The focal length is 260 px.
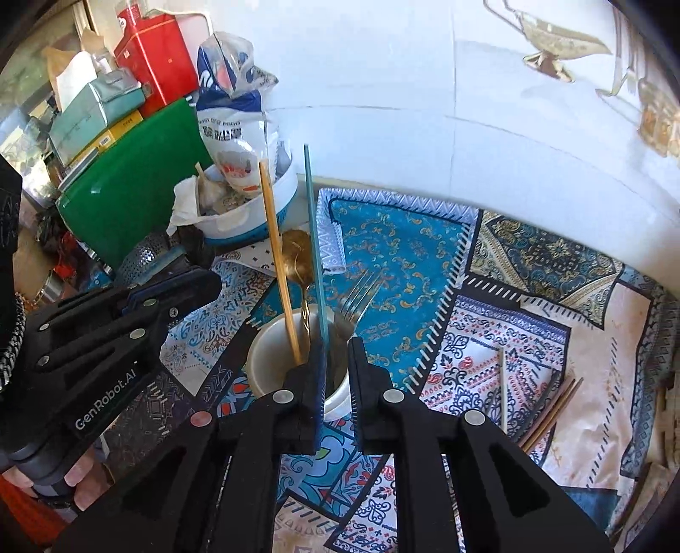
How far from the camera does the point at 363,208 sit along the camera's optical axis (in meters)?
0.380

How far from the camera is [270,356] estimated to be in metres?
0.215

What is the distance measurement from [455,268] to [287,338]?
230mm

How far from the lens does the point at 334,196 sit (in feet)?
1.251

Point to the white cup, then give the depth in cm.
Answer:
[272, 340], 21.5 cm

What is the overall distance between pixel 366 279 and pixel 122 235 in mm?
397

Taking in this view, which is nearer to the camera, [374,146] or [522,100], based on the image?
[522,100]

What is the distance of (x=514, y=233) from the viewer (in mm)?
274

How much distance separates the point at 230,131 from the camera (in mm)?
262

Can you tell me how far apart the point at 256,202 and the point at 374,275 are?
17.8cm

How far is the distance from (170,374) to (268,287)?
19.4 cm

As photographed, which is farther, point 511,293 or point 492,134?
point 511,293

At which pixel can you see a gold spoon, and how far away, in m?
(298, 255), 0.191 m

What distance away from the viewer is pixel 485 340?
0.831ft

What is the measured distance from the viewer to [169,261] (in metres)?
0.336

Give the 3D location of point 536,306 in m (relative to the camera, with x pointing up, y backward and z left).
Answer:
(-0.032, -0.253, -0.253)

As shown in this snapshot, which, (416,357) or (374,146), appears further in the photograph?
(374,146)

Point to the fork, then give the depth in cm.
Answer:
(355, 298), 32.0 cm

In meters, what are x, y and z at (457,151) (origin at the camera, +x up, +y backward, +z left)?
(0.152, -0.257, -0.147)

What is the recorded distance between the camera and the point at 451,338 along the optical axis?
0.265 m

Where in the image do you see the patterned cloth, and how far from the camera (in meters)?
[408, 255], 0.341 meters

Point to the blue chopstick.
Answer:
(315, 238)
